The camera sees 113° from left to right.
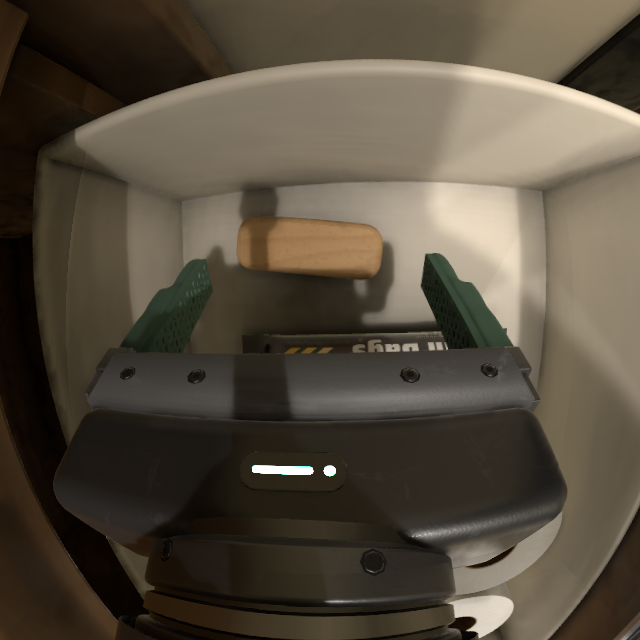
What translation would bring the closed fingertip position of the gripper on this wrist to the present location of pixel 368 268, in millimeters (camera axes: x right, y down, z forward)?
(33, -7, 35)

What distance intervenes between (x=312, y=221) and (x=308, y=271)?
32mm

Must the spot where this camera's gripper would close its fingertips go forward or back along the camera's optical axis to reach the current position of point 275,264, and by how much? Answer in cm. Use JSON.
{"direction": "forward", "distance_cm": 4.1}

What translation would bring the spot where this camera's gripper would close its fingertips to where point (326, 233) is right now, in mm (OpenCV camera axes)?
(7, -29, 34)

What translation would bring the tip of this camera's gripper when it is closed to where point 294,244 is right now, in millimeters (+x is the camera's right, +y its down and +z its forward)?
(-13, -23, 37)

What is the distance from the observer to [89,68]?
89 millimetres

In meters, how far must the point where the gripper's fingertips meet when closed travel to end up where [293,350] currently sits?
0.060

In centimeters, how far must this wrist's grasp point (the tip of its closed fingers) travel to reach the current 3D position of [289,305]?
8.2

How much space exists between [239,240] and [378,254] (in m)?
0.090

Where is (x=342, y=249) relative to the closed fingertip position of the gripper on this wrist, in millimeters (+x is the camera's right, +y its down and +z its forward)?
(16, -19, 35)

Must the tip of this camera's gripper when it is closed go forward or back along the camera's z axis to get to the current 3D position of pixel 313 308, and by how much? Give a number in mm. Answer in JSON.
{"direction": "forward", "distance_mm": 77}

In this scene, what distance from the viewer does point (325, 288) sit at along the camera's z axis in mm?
236

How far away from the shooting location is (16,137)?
9.1 cm

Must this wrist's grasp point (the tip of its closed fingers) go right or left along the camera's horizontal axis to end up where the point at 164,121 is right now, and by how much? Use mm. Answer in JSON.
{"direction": "left", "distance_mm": 59}

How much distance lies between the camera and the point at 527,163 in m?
0.150

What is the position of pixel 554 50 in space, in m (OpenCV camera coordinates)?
(0.133, -0.153, 0.102)

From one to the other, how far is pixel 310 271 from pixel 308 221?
32mm

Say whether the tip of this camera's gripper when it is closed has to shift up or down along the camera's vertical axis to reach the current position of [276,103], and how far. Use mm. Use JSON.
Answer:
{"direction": "up", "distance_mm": 55}

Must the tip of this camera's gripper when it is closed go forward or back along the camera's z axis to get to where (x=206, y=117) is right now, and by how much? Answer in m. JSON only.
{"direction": "back", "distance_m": 0.058}

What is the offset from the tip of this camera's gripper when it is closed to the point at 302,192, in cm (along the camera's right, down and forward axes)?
(-1.0, -6.9, 6.4)
